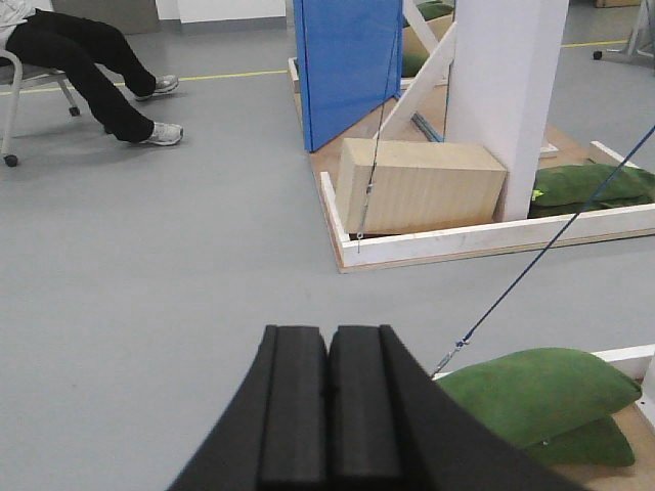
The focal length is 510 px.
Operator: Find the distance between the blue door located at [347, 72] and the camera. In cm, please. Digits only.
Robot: 236.8
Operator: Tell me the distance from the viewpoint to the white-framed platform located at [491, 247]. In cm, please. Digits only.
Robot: 161.4
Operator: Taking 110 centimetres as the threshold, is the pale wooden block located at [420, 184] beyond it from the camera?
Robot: yes
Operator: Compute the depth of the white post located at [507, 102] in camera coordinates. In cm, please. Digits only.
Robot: 153.2
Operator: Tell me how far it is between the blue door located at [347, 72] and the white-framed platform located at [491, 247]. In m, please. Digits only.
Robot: 1.173
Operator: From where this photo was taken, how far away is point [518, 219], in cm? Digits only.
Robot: 164.8
